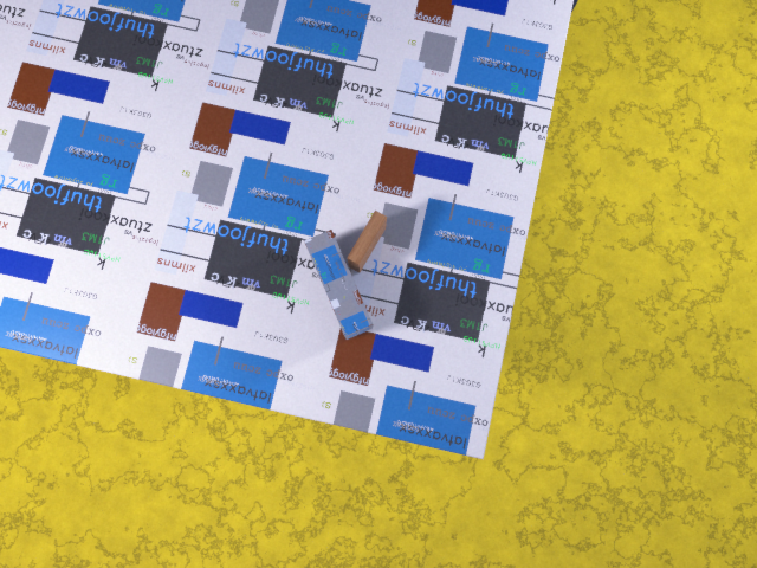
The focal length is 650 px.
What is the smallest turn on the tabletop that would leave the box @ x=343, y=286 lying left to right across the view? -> 66 degrees
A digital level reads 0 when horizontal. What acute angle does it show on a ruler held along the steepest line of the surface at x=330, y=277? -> 0 degrees
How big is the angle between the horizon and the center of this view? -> 81 degrees
